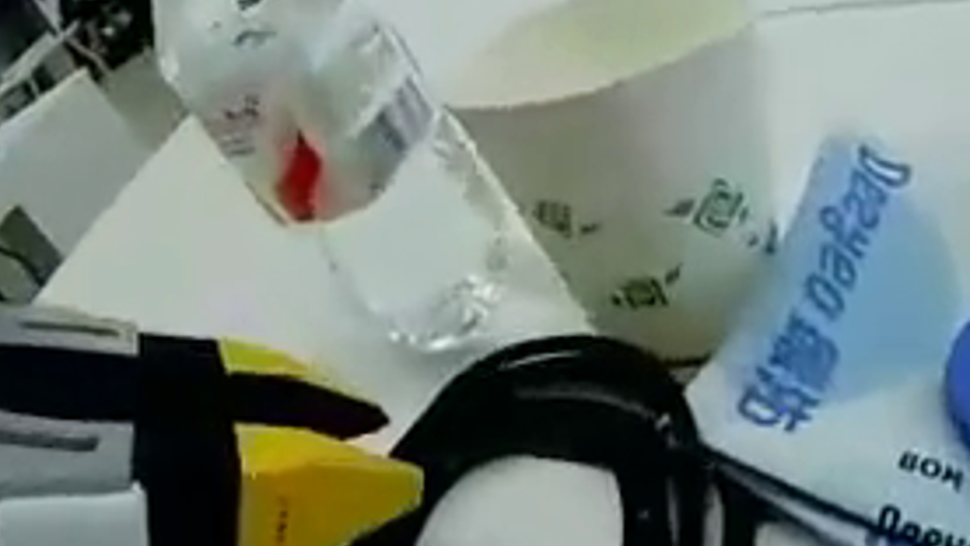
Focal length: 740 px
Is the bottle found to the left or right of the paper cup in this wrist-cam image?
left
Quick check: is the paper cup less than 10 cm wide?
Yes
